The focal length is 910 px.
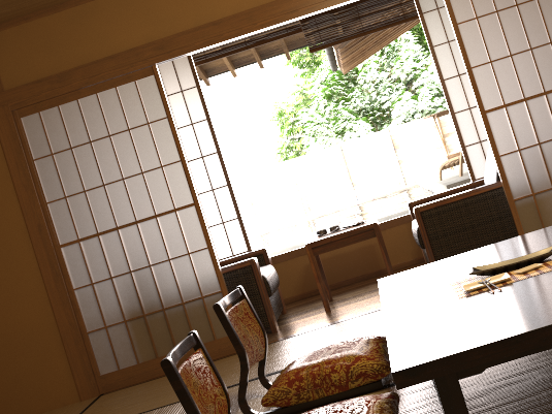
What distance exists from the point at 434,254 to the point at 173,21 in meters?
2.32

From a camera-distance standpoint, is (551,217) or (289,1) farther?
(551,217)

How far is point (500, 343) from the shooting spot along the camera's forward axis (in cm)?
254

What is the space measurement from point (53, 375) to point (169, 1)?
2540 millimetres

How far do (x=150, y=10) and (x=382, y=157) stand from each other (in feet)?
26.3

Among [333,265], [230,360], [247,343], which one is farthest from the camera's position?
[333,265]

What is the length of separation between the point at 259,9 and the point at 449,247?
202cm

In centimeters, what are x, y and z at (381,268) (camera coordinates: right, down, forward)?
(87, 51, 752)

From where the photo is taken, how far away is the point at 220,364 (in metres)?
5.74

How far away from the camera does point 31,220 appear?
6.03 m

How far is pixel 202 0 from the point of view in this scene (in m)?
5.86

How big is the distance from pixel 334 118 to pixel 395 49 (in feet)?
7.03

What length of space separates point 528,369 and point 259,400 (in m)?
1.45

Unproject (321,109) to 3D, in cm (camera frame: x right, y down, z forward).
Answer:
(96, -204, 1915)

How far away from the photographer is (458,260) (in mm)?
4305

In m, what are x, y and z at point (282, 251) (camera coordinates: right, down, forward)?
(0.06, 0.40, 8.26)

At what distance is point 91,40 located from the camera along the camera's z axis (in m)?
5.94

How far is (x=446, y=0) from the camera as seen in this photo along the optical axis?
5736 mm

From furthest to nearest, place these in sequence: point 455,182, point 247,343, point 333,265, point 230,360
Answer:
1. point 455,182
2. point 333,265
3. point 230,360
4. point 247,343

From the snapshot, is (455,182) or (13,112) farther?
(455,182)

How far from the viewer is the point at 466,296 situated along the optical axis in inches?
131

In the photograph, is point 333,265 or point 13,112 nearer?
point 13,112

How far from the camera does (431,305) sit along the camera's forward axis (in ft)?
11.2
